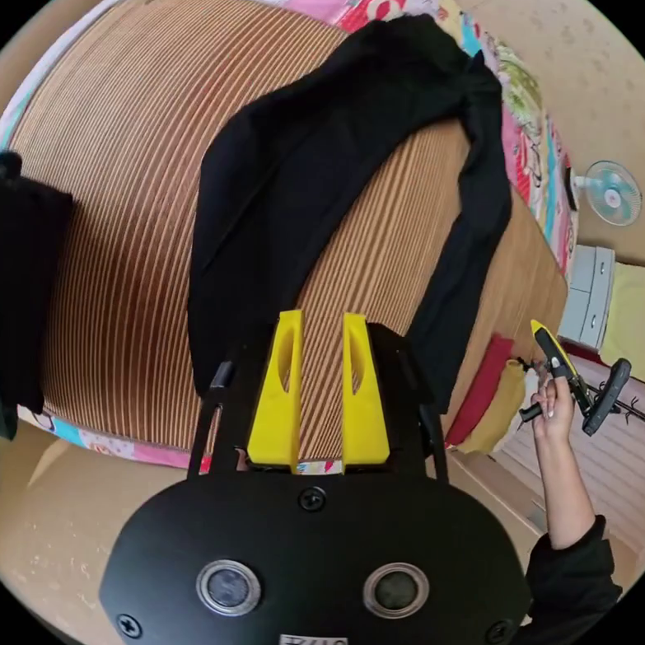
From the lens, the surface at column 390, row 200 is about 389 mm away.
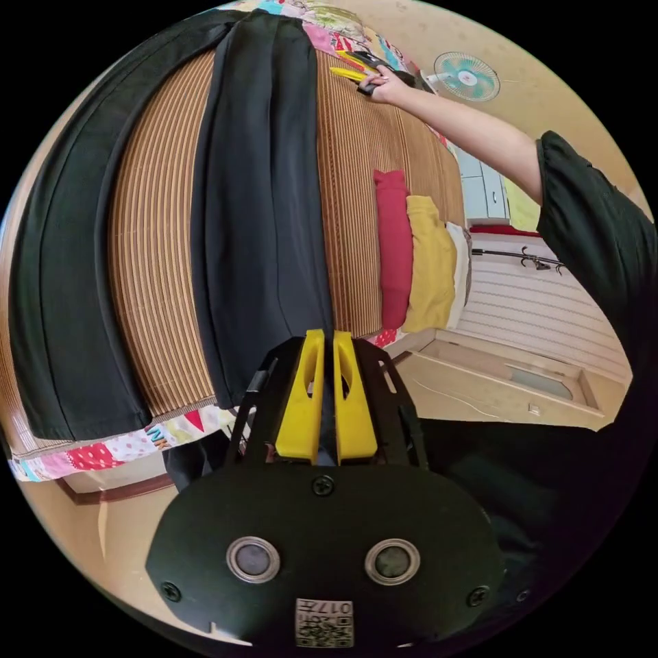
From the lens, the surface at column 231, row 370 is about 309 mm away.
